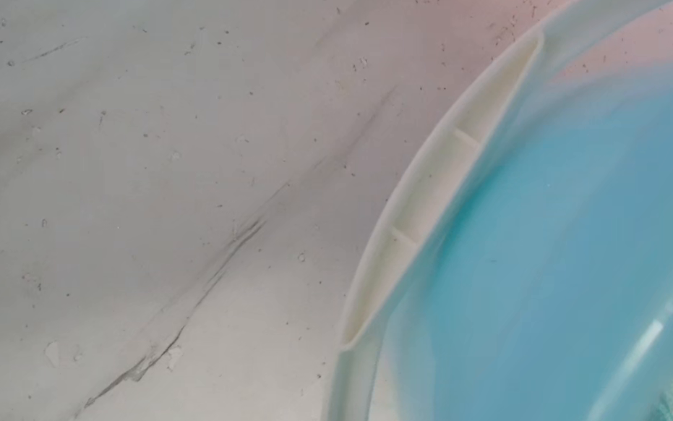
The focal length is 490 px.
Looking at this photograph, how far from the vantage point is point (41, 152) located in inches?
11.75

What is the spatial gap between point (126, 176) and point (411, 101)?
0.156 metres

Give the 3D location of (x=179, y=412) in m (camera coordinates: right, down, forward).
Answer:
(-0.074, 0.095, 0.268)

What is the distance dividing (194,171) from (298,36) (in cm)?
9.1

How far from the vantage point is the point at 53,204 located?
0.293 metres

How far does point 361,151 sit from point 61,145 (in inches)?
5.98

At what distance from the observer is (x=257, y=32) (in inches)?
11.87

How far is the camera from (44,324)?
0.283 meters

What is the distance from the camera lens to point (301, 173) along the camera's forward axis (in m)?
0.284

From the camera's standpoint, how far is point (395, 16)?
29.6 cm

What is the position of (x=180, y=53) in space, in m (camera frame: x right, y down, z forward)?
(-0.080, -0.080, 0.303)

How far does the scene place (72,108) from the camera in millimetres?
302

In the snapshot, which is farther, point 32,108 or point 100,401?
point 32,108

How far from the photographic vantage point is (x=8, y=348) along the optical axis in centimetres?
28.2

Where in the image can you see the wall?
(568, 266)

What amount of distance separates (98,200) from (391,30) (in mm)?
179
